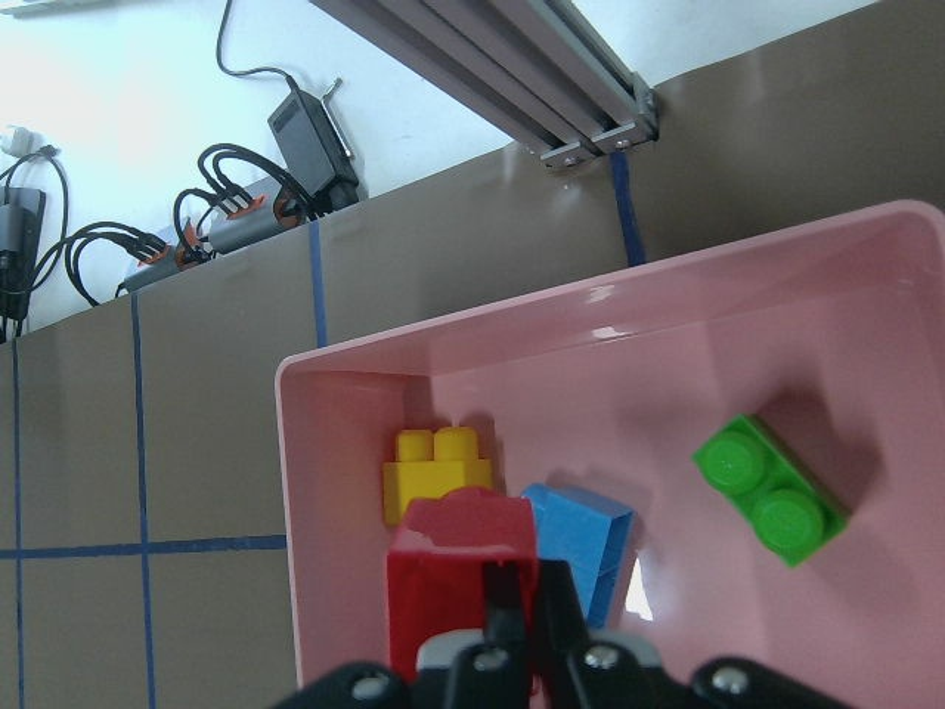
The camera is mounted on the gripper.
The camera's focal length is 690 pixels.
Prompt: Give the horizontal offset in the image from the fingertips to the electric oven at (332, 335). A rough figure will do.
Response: I can't see the electric oven here.

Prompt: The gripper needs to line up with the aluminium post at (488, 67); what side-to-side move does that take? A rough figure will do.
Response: 8 millimeters to the left.

